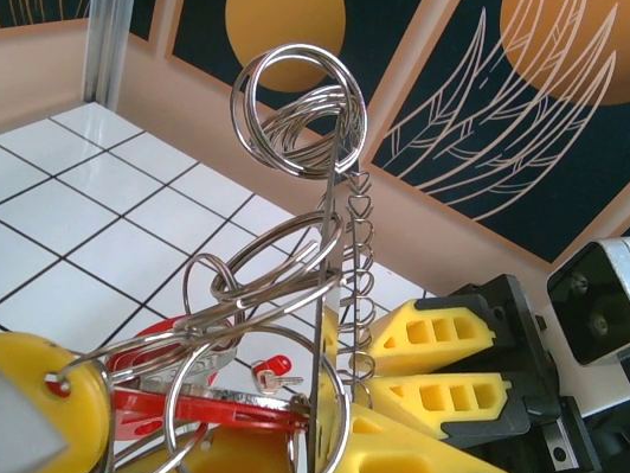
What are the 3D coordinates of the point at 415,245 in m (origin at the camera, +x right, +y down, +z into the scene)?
(0.159, 0.016, 0.751)

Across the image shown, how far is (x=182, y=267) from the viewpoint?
0.548 metres

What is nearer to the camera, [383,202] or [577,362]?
[577,362]

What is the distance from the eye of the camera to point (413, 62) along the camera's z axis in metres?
0.632

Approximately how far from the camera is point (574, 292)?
195mm

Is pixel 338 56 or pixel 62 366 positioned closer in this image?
pixel 62 366

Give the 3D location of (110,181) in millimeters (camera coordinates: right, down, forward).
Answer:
(-268, -71, 611)

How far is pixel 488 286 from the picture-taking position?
240mm

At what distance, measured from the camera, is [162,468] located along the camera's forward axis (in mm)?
64

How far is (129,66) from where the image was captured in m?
0.758

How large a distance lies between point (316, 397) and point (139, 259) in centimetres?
49.7

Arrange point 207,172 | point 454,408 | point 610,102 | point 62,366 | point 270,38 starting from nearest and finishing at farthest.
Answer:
point 62,366, point 454,408, point 610,102, point 270,38, point 207,172

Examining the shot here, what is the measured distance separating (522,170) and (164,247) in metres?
0.487

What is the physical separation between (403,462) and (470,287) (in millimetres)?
193

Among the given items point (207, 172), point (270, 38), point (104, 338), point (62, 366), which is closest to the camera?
point (62, 366)

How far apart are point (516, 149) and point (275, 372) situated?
17.22 inches

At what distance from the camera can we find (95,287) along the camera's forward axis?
1.562 feet

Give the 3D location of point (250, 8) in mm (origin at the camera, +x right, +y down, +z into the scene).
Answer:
(-90, -318, 664)

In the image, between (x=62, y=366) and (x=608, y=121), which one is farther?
(x=608, y=121)

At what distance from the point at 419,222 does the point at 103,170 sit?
1.521 feet

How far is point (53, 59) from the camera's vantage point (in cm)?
67.2

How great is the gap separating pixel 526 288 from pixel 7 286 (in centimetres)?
68.7

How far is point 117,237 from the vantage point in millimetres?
540
